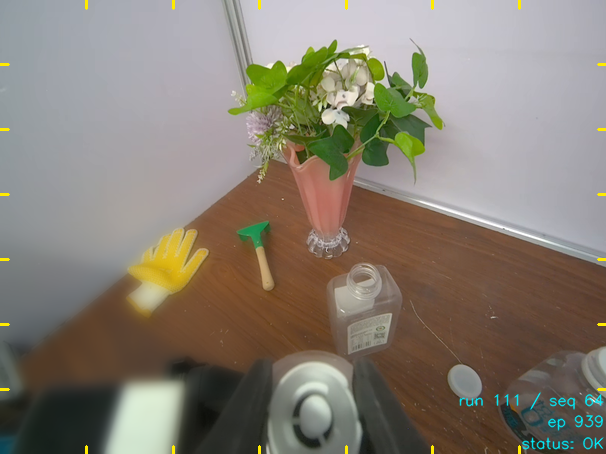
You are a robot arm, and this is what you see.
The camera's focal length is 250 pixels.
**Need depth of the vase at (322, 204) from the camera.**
45.9 centimeters or so.

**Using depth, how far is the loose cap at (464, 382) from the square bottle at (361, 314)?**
It's about 18.5 centimeters.

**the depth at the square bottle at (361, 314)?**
Its depth is about 32.1 centimeters.

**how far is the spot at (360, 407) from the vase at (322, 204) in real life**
39.4 centimeters

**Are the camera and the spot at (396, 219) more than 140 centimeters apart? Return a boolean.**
False

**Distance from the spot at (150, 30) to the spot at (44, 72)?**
I'd say 19.3 centimeters.

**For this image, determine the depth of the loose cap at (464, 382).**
It's 35.7 centimeters away.

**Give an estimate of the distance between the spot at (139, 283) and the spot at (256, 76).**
My estimate is 45.2 centimeters.

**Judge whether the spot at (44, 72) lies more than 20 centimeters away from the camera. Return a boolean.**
True

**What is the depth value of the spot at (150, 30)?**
About 49.4 centimeters.

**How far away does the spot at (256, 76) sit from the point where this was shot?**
I'd say 32.4 centimeters.

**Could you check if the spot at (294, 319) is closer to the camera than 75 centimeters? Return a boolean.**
True

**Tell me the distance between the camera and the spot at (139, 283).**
52.8 centimeters from the camera.

